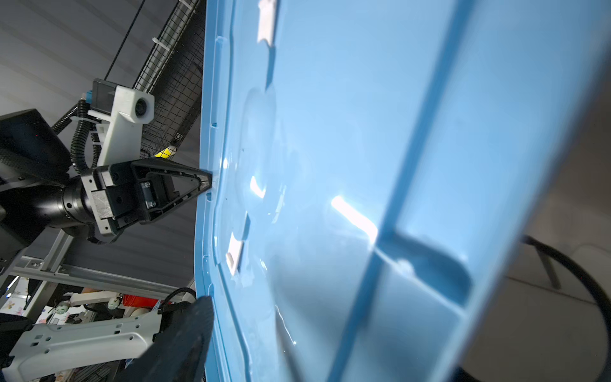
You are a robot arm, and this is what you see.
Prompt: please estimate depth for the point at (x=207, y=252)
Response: Approximately 0.245 m

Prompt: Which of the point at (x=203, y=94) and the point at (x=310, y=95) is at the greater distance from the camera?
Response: The point at (x=203, y=94)

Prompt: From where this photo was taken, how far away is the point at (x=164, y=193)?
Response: Approximately 0.248 m

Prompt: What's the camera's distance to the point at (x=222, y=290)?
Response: Approximately 0.195 m

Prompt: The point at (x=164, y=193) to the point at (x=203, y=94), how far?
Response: Approximately 0.116 m

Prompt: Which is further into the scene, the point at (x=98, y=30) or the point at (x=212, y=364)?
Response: The point at (x=98, y=30)

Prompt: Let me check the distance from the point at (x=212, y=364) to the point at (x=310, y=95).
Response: Approximately 0.220 m

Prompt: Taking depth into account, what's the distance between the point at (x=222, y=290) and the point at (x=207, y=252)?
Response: Approximately 0.062 m

